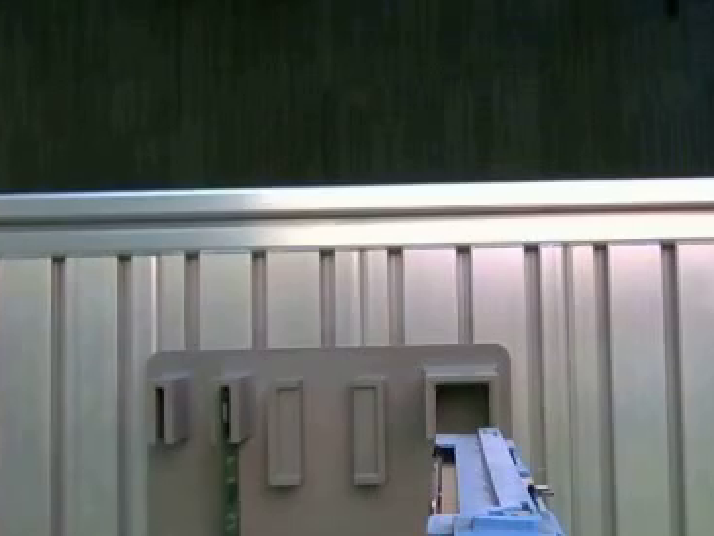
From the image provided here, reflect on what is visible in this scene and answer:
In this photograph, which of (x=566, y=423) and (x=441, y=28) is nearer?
(x=566, y=423)

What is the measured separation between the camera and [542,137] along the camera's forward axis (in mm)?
1240

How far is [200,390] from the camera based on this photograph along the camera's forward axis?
446 millimetres

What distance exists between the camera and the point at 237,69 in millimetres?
1305

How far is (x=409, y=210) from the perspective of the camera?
1.476 ft

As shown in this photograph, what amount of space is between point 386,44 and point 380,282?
91.3cm

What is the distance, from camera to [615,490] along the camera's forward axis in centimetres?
42.8

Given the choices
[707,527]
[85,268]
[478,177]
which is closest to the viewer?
[707,527]

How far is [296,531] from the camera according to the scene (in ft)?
1.43

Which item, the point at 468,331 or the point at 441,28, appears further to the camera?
the point at 441,28

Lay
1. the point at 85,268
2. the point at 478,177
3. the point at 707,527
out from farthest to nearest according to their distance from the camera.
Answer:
the point at 478,177 → the point at 85,268 → the point at 707,527

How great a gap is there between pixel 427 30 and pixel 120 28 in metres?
0.51

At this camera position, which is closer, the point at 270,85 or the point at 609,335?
the point at 609,335

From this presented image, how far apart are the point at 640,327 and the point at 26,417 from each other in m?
0.36

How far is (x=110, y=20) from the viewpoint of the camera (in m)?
1.34

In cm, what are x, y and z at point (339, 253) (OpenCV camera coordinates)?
(-0.9, -0.8, 45.3)

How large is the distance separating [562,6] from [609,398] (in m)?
0.98

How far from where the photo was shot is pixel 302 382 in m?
0.44

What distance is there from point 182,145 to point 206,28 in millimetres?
200

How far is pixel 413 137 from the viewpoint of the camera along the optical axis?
4.146 feet

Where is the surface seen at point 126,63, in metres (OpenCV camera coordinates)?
(-0.377, -0.338, 1.327)

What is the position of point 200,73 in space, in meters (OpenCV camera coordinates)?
(-0.254, -0.320, 1.312)

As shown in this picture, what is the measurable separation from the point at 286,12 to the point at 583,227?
982mm
